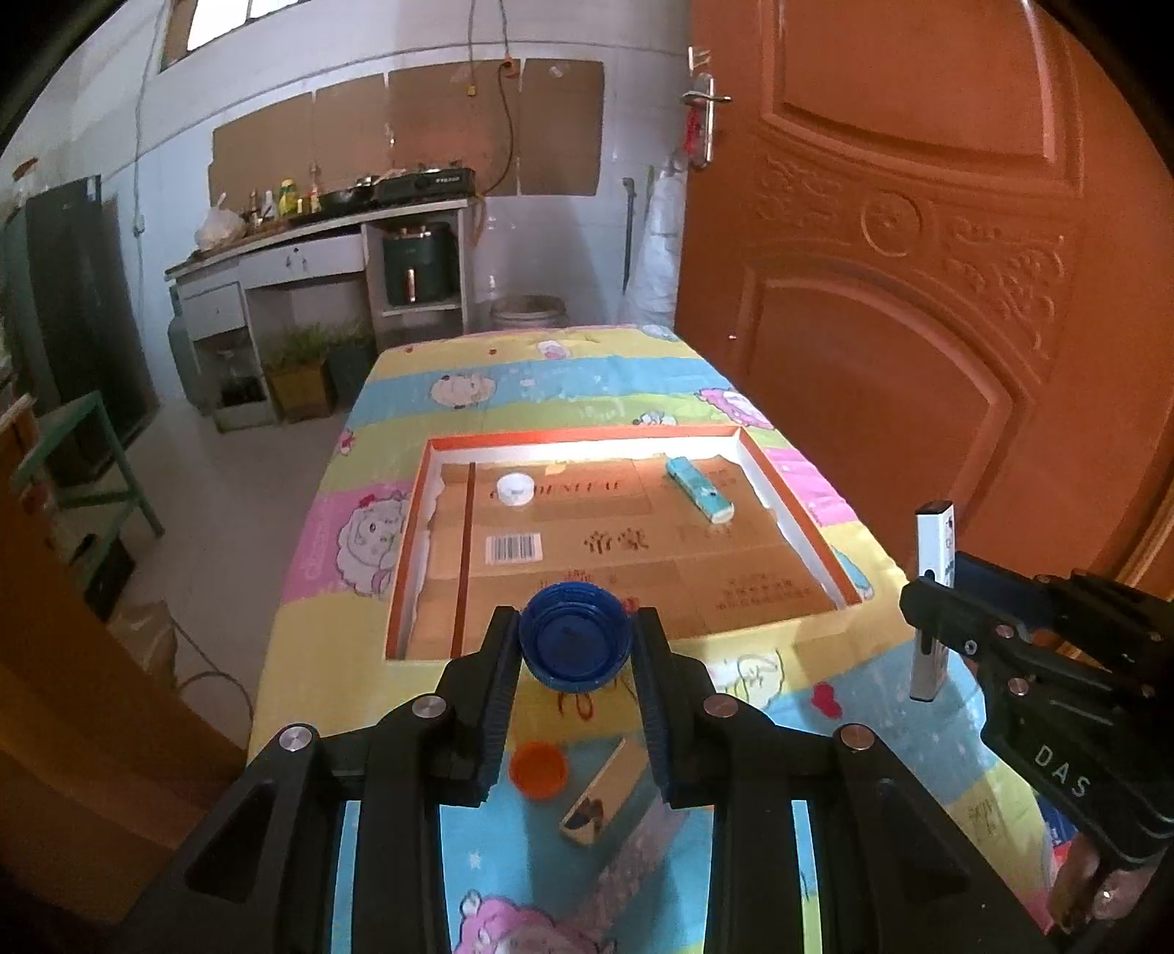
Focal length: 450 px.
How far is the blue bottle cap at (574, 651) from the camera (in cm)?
12.3
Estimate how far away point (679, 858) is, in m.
0.170
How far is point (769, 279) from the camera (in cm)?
61.8
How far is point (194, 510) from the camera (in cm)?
113.0
